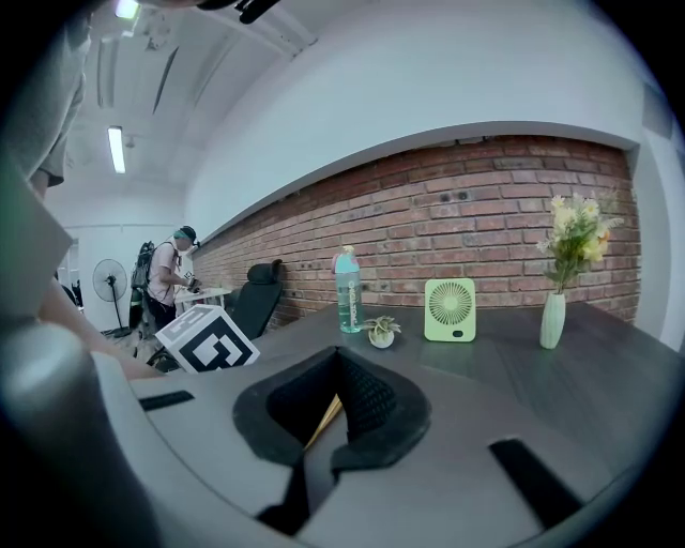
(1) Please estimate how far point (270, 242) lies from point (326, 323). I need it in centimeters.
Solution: The distance is about 81.8cm.
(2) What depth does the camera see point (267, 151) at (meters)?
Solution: Approximately 0.876m.
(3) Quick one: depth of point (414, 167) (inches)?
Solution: Roughly 23.2in.
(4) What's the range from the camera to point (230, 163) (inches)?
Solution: Around 46.3in.
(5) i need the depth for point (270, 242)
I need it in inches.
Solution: It's roughly 44.0in from the lens.
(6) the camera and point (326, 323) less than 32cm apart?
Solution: Nope.
